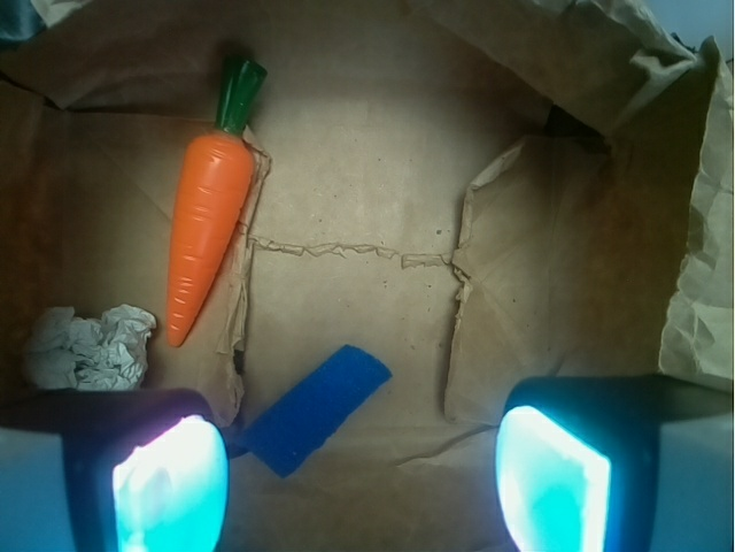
[request] what is distance between the brown paper bag at pixel (550,263) and the orange carrot at pixel (208,237)
Give it in centimetres. Use a full sentence.
[reply] distance from the brown paper bag at pixel (550,263) to the orange carrot at pixel (208,237) is roughly 17.0 centimeters
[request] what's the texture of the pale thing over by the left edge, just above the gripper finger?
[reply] crumpled and wrinkly
[request] 40 centimeters — is the spot at pixel (99,82) closer than that to the camera? True or false?
[reply] true
[request] ok so the spot at pixel (633,108) and the blue sponge at pixel (316,408), which one is further away from the camera in this shot
Use a full sentence.
[reply] Ranking the spot at pixel (633,108) and the blue sponge at pixel (316,408) by depth, the farther comes out as the blue sponge at pixel (316,408).
[request] How far away from the viewer does the orange carrot at pixel (208,237) sit, in centimetres? Use a full sentence.
[reply] The range from the camera to the orange carrot at pixel (208,237) is 16.4 centimeters.
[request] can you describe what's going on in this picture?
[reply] a gripper with two brightly glowing fingertips is looking down into a space lined with brown paper. inside there's a toy-looking orange carrot with a green top, a flat blue piece that looks like sponge or felt, and a crumpled ball of pale paper.
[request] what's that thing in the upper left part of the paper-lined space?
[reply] it's a plastic-looking orange carrot with a green top.
